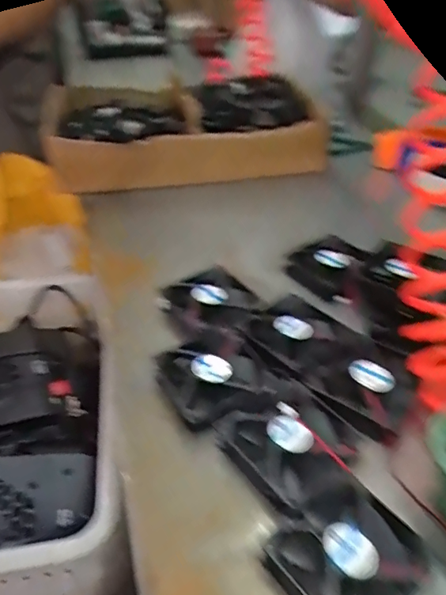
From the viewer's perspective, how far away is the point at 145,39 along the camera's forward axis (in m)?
1.491

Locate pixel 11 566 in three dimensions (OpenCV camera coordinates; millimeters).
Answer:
(-188, 239, 421)

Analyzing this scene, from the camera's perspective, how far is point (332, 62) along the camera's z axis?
1095 mm

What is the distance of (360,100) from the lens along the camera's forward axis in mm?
1043

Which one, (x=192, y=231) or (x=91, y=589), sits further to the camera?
(x=192, y=231)

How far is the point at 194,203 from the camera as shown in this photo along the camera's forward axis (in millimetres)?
849

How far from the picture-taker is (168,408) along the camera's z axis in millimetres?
450

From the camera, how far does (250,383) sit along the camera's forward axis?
1.465 feet

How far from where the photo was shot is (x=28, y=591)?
0.471 metres

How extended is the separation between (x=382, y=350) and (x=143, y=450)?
0.841 feet

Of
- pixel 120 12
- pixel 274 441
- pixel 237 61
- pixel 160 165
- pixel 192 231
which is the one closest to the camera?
pixel 274 441

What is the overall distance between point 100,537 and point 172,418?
0.127 m

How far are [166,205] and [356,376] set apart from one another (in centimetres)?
49.6

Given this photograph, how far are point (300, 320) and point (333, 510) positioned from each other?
0.652 feet

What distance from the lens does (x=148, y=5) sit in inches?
59.83

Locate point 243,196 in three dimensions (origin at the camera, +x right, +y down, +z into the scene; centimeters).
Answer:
(3.9, -18.8, 88.3)

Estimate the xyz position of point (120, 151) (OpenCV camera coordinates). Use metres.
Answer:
(-0.158, -0.225, 0.729)

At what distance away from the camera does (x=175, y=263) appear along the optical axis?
89.9cm

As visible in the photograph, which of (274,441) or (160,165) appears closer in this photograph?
(274,441)

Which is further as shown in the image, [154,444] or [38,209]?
[38,209]

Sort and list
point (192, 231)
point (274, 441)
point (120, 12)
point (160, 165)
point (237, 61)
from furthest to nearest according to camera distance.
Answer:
point (120, 12)
point (237, 61)
point (192, 231)
point (160, 165)
point (274, 441)

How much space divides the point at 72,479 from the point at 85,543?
0.478ft

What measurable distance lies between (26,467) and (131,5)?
56.18 inches
